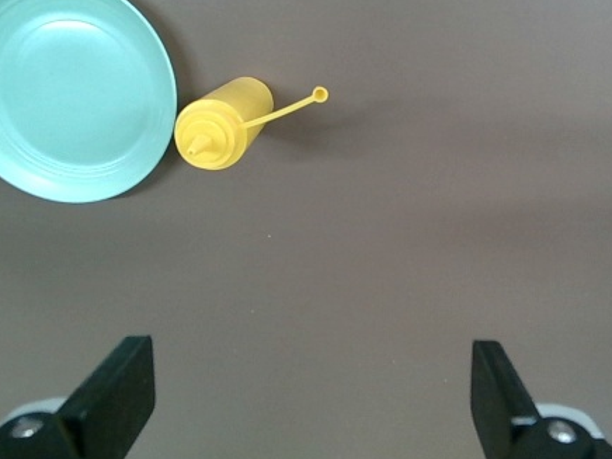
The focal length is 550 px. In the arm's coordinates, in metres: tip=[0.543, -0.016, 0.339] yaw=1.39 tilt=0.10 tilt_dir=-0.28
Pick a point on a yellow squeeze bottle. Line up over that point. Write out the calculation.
Yellow squeeze bottle: at (219, 124)
Spot straight below the gripper: (341, 139)
Offset right in the picture ≈ -0.072 m
Offset up in the picture ≈ 0.040 m
Picture right, in the arm's axes = (cos(yaw), sin(yaw)) = (cos(1.39), sin(1.39)) = (0.180, 0.984)
Picture up, in the arm's axes = (-sin(yaw), cos(yaw)) = (-0.984, 0.180)
Move = offset right × picture right + offset up × picture up = -0.072 × (0.180, 0.984) + 0.040 × (-0.984, 0.180) = (-0.052, -0.064) m
New position = tip + move = (0.543, -0.016) + (-0.052, -0.064) = (0.491, -0.080) m
Distance to move = √((-0.052)² + (-0.064)²) = 0.082 m
Already lined up (within 0.02 m)? 0.082 ≥ 0.02, so no
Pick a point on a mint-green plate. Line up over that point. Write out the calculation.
Mint-green plate: at (61, 80)
Spot straight below the gripper: (341, 139)
Offset right in the picture ≈ -0.247 m
Offset up in the picture ≈ 0.057 m
Picture right, in the arm's axes = (cos(yaw), sin(yaw)) = (cos(1.39), sin(1.39)) = (0.180, 0.984)
Picture up, in the arm's axes = (-sin(yaw), cos(yaw)) = (-0.984, 0.180)
Move = offset right × picture right + offset up × picture up = -0.247 × (0.180, 0.984) + 0.057 × (-0.984, 0.180) = (-0.101, -0.233) m
New position = tip + move = (0.543, -0.016) + (-0.101, -0.233) = (0.442, -0.249) m
Distance to move = √((-0.101)² + (-0.233)²) = 0.254 m
Already lined up (within 0.02 m)? 0.254 ≥ 0.02, so no
